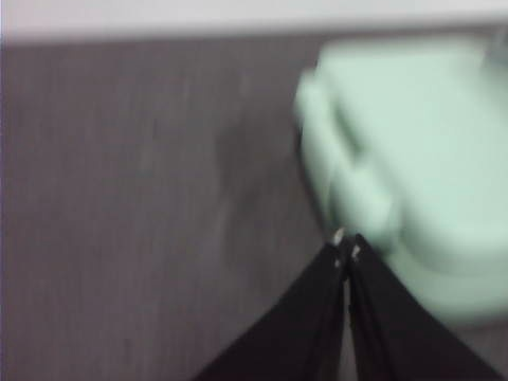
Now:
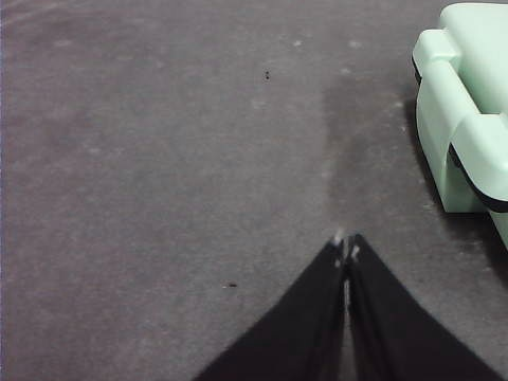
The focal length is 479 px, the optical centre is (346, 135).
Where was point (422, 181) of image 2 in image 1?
[314, 221]
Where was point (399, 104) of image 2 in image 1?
[287, 146]
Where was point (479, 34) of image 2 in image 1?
[351, 84]
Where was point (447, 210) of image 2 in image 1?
hidden
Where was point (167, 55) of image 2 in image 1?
[45, 112]
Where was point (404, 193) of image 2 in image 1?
[296, 233]
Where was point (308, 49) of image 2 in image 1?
[196, 95]
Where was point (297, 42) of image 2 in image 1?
[184, 90]
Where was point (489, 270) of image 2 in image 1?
hidden
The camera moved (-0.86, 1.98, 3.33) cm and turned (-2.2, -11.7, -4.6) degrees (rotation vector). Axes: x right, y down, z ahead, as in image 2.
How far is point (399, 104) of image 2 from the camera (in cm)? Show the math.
Match in image 1: (287, 146)
Lens distortion: small
With the camera's turn undone = (287, 146) rotated by (2.2, 11.7, 4.6) degrees = (385, 127)
Parallax in y = 127 − 104 = 23 px
Pixels from centre = 127 − 135 = -8 px
Depth = (focal length × move down − pixels from centre × move ahead) ÷ parallax = (479 × 1.98 − (-8) × 3.33) ÷ 23 = (948.42 − (-26.64)) ÷ 23 = 975.06 ÷ 23 = 42.4 cm
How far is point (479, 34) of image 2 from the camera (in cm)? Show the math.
Match in image 1: (351, 84)
Lens distortion: small
With the camera's turn undone = (351, 84) rotated by (2.2, 11.7, 4.6) degrees = (456, 68)
Parallax in y = 68 − 34 = 34 px
Pixels from centre = 68 − 135 = -67 px
Depth = (focal length × move down − pixels from centre × move ahead) ÷ parallax = (479 × 1.98 − (-67) × 3.33) ÷ 34 = (948.42 − (-223.11)) ÷ 34 = 1171.53 ÷ 34 = 34.5 cm
